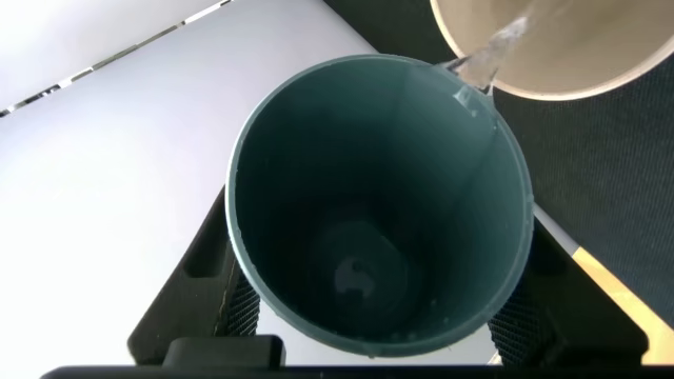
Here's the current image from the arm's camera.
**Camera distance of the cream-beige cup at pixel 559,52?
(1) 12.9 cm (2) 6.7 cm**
1

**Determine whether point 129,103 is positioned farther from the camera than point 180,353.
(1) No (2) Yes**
2

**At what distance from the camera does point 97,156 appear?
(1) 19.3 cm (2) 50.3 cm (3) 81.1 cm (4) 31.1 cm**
4

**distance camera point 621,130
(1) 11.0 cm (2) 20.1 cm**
2

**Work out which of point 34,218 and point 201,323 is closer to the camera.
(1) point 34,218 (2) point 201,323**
2

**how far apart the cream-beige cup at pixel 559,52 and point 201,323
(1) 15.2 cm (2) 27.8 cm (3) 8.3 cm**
1

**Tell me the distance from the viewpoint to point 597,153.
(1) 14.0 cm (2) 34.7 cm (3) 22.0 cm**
3

